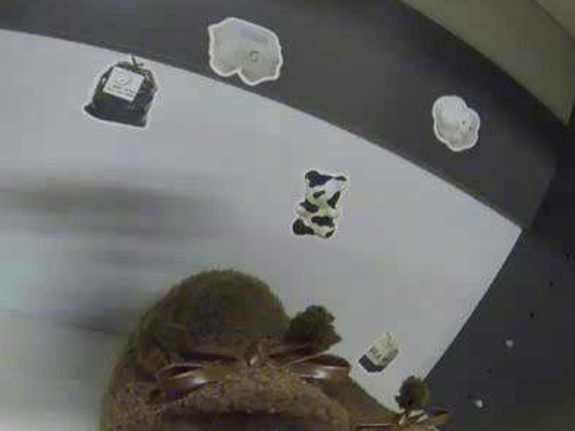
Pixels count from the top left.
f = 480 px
Q1. From this vantage point, how far off is the surface at x=154, y=69?
A1. 0.260 m.

Q2. 0.99 m — is the surface at x=461, y=299 closer than that to the camera?
A2. Yes.

Q3. Tell me how far into the scene the surface at x=258, y=263 sits, measured from the camera.
A3. 0.330 m.

Q4. Which is closest to the camera between the surface at x=169, y=244 and the surface at x=66, y=57?
A4. The surface at x=66, y=57.

Q5. Find the depth of the surface at x=508, y=368.
A5. 0.348 m.

